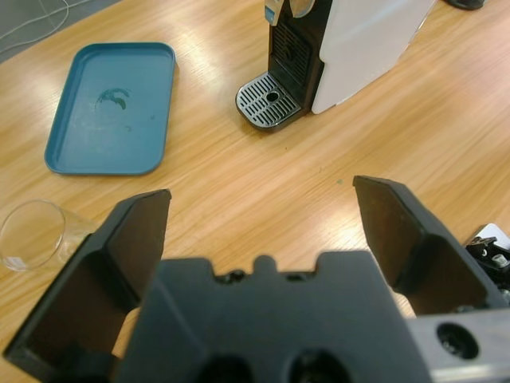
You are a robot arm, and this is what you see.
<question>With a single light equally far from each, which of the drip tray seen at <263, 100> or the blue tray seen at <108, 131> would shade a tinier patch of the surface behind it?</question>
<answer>the drip tray</answer>
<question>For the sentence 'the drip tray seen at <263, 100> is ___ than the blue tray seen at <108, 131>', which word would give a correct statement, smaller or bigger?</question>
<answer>smaller</answer>
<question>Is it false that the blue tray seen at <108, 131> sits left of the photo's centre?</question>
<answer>no</answer>
